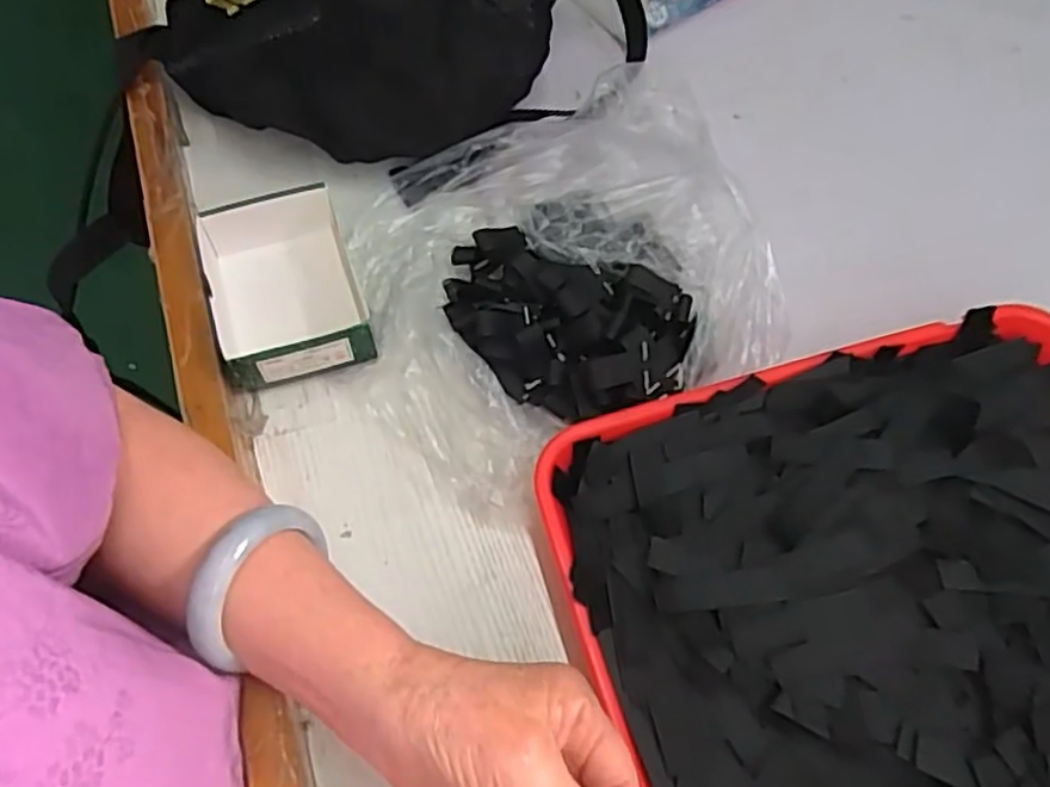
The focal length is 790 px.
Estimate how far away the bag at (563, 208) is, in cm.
45.1
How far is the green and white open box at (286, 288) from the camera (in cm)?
46.0
